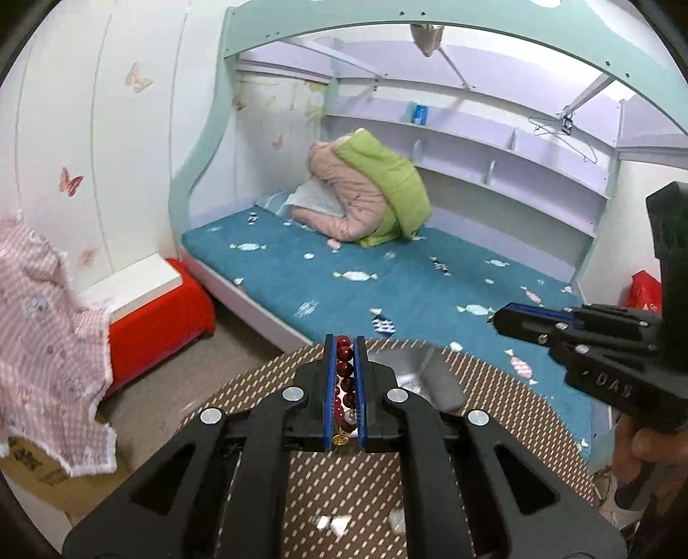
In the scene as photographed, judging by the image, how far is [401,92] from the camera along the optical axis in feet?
4.43

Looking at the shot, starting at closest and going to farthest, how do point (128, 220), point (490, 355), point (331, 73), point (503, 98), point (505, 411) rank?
point (505, 411)
point (490, 355)
point (128, 220)
point (503, 98)
point (331, 73)

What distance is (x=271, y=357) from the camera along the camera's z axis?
3.807ft

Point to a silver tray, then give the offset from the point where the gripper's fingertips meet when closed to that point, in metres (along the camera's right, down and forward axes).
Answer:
(413, 366), offset (0.091, 0.081, 0.192)

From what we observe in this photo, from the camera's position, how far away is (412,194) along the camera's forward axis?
1.25 meters

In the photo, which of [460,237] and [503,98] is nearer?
[503,98]

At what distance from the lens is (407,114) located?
1318 millimetres

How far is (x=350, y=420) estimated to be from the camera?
0.345 ft

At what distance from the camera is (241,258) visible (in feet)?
3.49

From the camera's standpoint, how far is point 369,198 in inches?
46.49

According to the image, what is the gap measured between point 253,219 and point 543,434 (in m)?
1.48

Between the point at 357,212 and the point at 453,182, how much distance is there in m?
0.69

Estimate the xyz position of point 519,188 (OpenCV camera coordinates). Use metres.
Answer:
(0.978, -0.493, 1.178)

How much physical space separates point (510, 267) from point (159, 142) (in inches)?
75.60

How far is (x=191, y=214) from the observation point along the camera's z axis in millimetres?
1188

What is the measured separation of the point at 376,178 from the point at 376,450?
1.24 m

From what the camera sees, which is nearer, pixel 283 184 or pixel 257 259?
pixel 257 259

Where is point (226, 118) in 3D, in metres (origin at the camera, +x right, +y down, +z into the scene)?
(-0.608, -0.816, 1.083)
